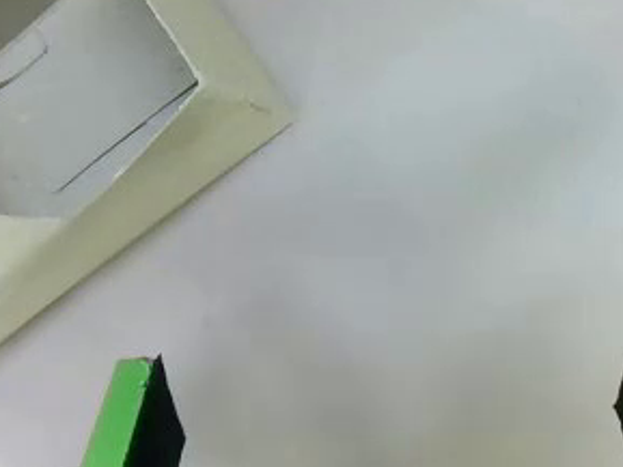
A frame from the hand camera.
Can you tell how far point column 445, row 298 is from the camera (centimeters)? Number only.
23.8
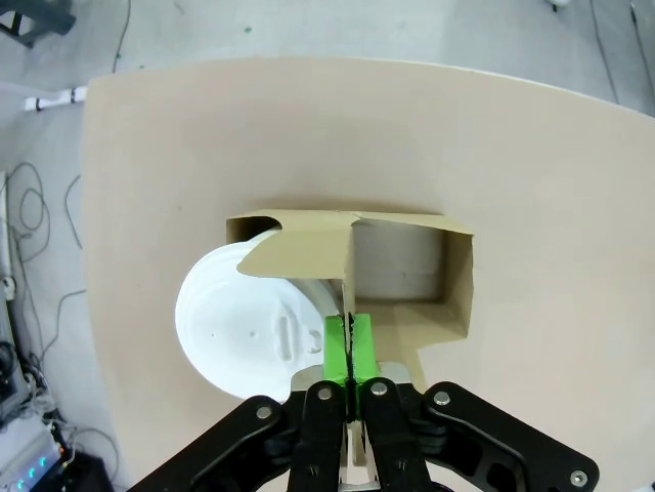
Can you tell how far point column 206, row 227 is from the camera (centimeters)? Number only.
35.4
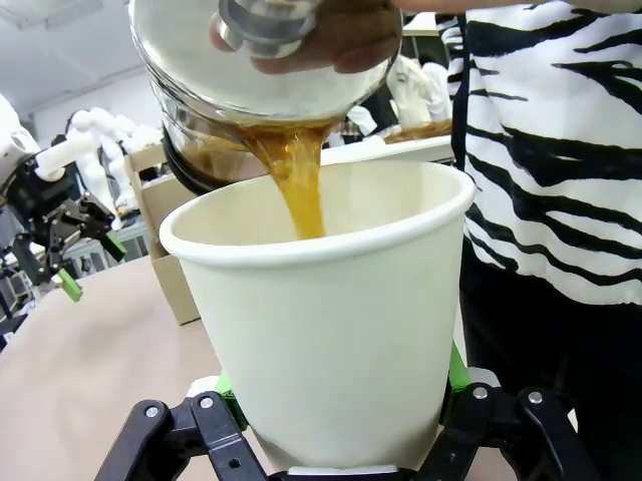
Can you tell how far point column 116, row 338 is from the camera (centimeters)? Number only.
43.6
